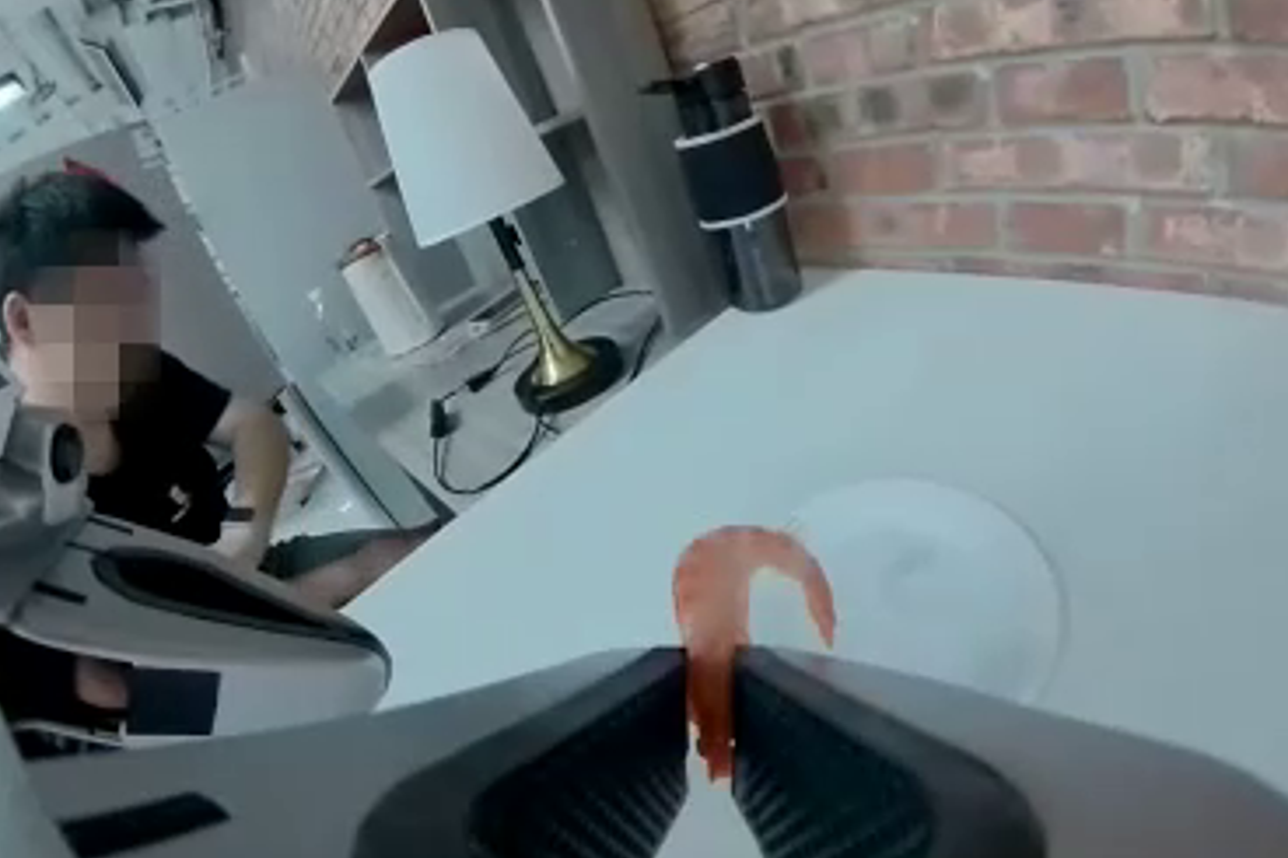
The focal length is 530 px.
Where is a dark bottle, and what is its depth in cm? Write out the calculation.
Pixel: (729, 159)
Endpoints: (695, 202), (777, 171)
Span in the image = √((777 − 695)² + (202 − 171)²) = 88 px
Physical span ≈ 8.2 cm
Depth = focal length × physical span / span in the image = 530 × 8.2 / 88 = 49.4 cm
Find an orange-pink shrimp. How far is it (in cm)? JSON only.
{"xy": [719, 565], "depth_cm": 12.9}
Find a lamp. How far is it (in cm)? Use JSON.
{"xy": [470, 159], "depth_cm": 41.8}
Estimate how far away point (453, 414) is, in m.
0.621
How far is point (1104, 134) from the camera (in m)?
0.336
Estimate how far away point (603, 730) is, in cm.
7.3
